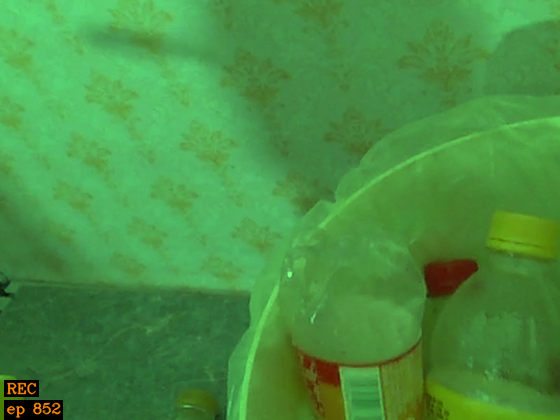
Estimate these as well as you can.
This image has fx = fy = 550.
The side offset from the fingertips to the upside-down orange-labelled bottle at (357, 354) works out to 2.4 cm right.
